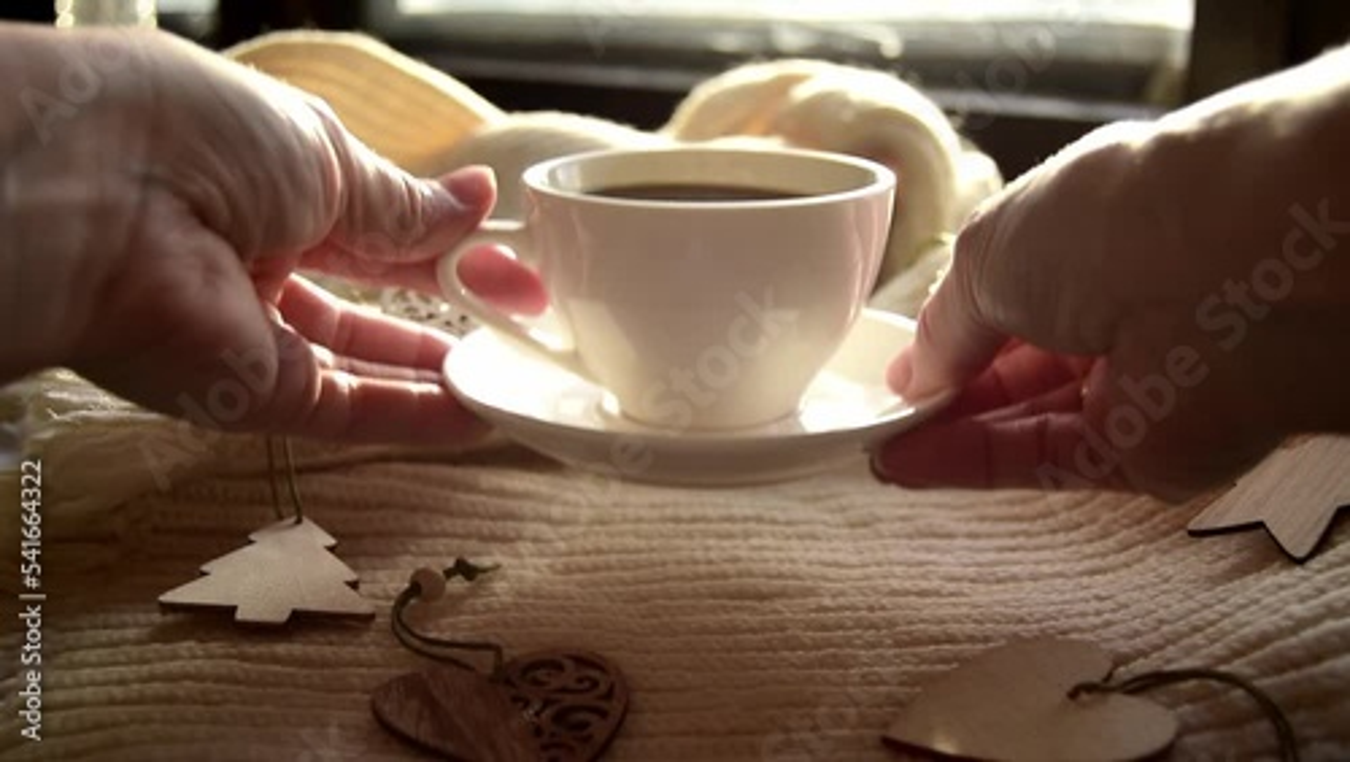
The estimated width of the wooden christmas tree ornament at pixel (x=276, y=571) is 4.8 centimetres.
In the real world, the longest dimension of the white coffee cup is about 11.5 centimetres.
At its longest, the white saucer measures roughly 12.8 centimetres.
